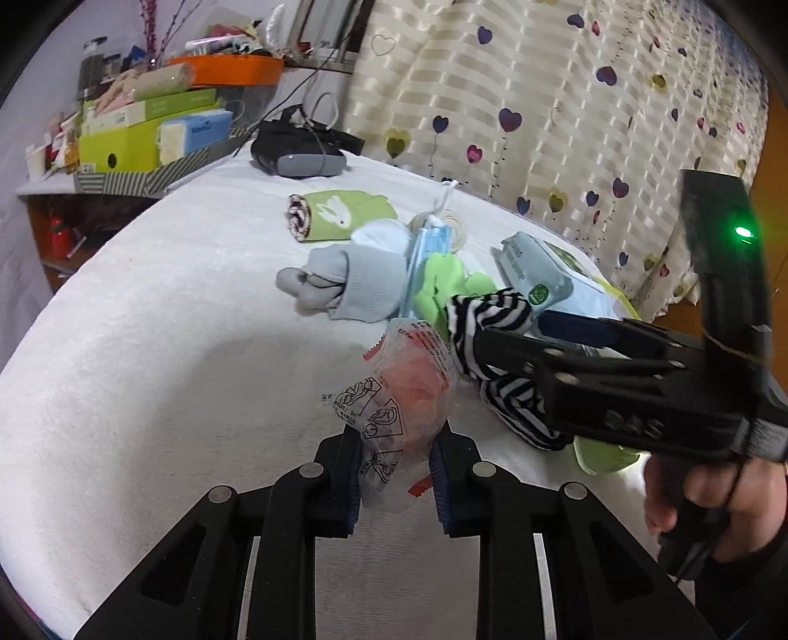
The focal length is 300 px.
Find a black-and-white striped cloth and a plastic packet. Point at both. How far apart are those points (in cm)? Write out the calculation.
Black-and-white striped cloth: at (515, 399), depth ≈ 18.8 cm
Plastic packet: at (403, 400), depth ≈ 9.5 cm
Difference across the image ≈ 8.1 cm
Depth difference = 18.8 − 9.5 = 9.3 cm
Straight-line distance = √(difference across the image² + depth difference²) = √(8.1² + 9.3²) = 12.3 cm
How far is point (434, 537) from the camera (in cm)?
12.7
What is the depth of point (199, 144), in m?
0.333
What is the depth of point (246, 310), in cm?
19.3
